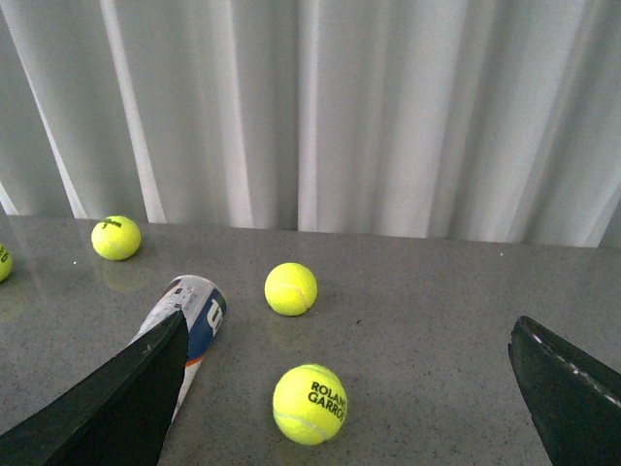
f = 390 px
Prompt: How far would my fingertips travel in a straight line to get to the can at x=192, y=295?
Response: About 0.356 meters.

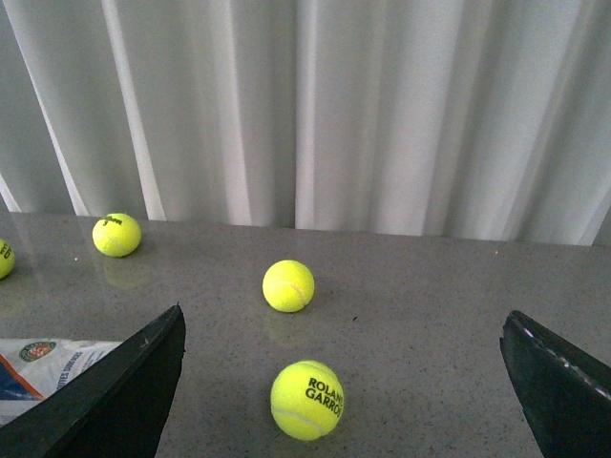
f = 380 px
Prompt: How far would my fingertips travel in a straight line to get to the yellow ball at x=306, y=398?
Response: About 0.257 meters.

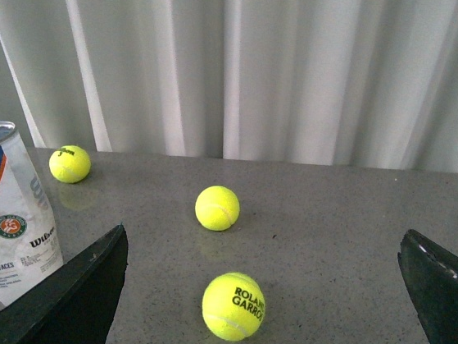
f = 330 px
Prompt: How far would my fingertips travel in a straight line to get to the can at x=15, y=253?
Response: About 0.301 meters.

